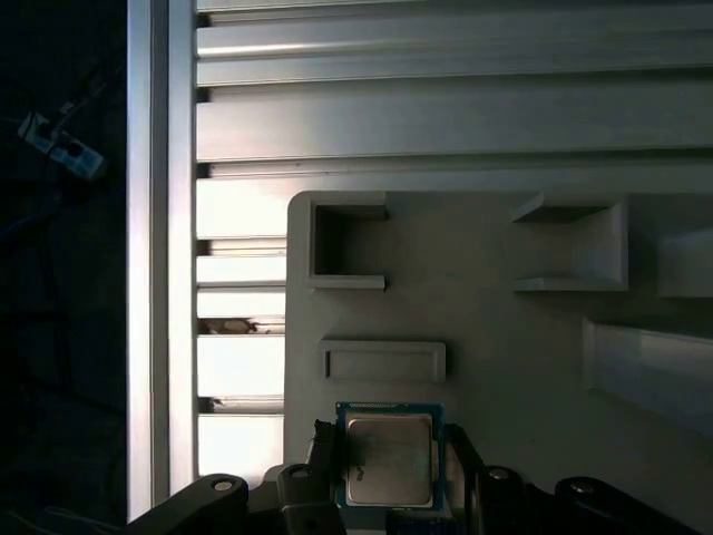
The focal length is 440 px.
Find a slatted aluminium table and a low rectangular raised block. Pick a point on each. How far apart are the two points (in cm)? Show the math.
Slatted aluminium table: at (446, 124), depth: about 21.9 cm
Low rectangular raised block: at (384, 363), depth: about 20.2 cm
Difference in the image plane: about 12.0 cm
Depth difference = 21.9 - 20.2 = 1.7 cm
Straight-line distance = sqrt(difference in the image plane^2 + depth difference^2) = sqrt(12.0^2 + 1.7^2) = 12.1 cm
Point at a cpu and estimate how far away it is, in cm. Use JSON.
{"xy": [388, 451], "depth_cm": 14.8}
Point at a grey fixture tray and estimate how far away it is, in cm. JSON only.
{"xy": [501, 336], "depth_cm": 20.7}
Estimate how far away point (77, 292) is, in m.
1.070
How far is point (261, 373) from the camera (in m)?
0.221
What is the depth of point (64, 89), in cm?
109.6
